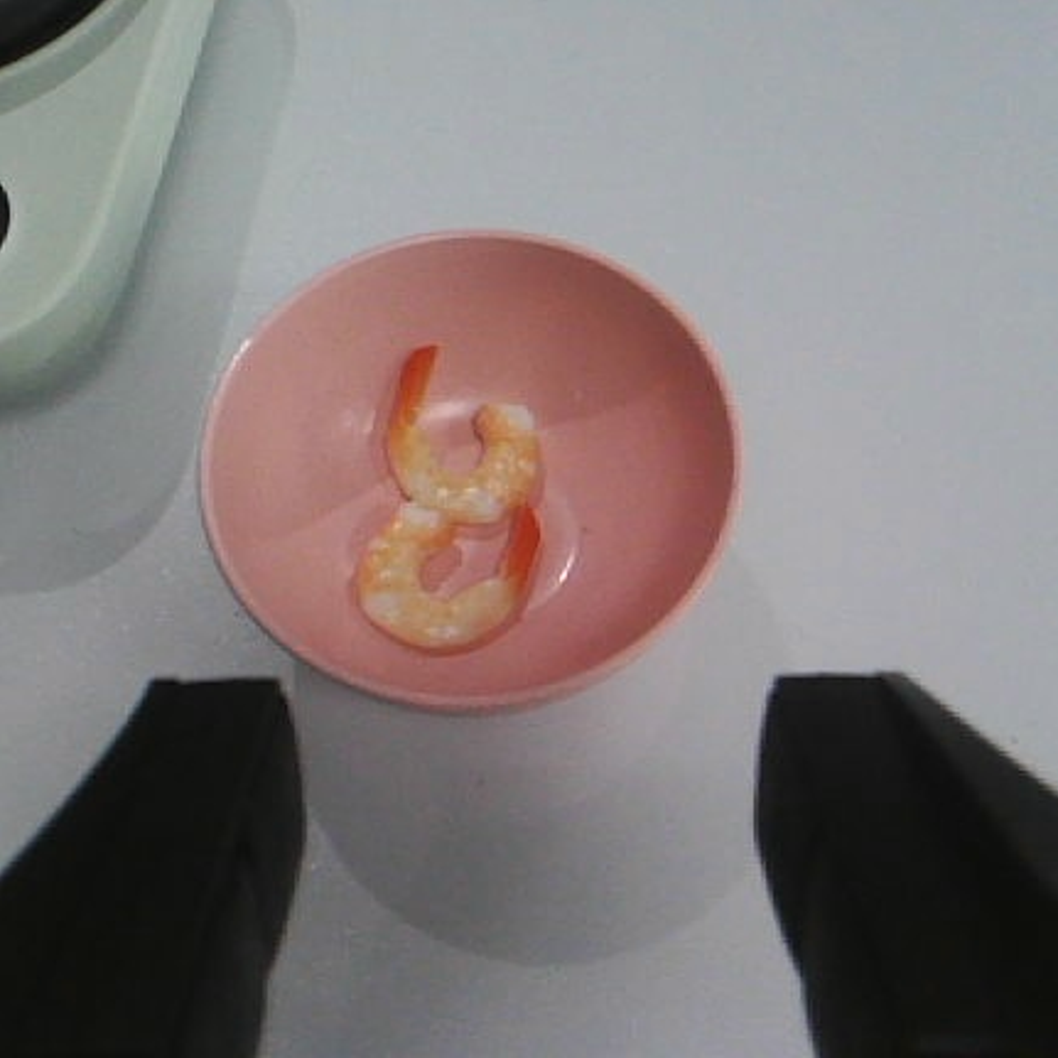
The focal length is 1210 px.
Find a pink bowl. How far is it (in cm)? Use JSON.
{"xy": [538, 322], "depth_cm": 34.8}
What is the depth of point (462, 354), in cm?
35.7
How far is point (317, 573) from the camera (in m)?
0.330
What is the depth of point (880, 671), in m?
0.334
